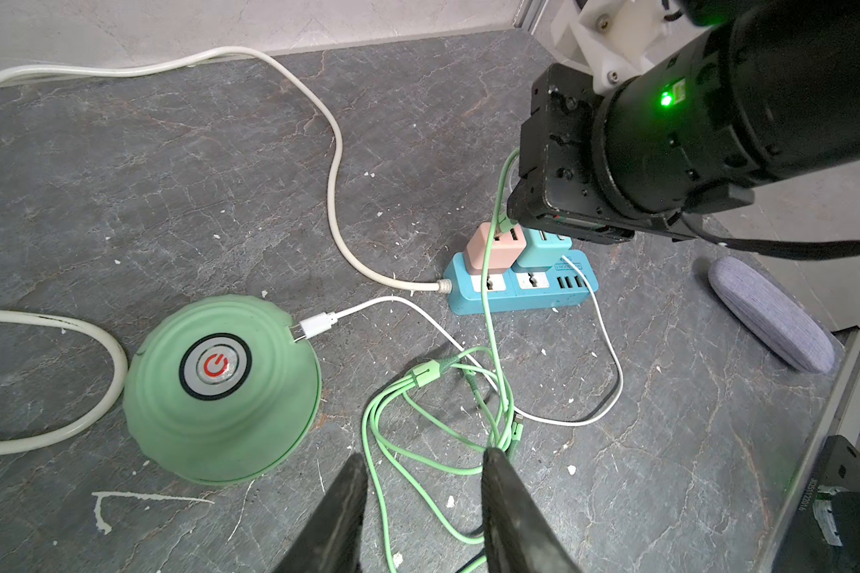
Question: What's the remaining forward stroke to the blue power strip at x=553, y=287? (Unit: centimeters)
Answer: 23.7

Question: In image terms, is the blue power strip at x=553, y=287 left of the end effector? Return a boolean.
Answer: false

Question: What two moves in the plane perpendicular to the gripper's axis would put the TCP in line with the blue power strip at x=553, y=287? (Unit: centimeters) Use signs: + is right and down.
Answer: [13.0, 6.8]

